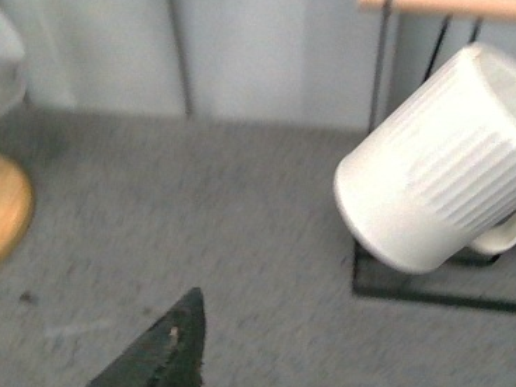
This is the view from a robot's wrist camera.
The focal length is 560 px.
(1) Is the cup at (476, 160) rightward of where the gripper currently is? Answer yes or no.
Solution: Yes
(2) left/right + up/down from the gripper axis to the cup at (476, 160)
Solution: It's 62 millimetres to the right and 45 millimetres down.
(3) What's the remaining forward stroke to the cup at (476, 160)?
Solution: 138 millimetres ahead.
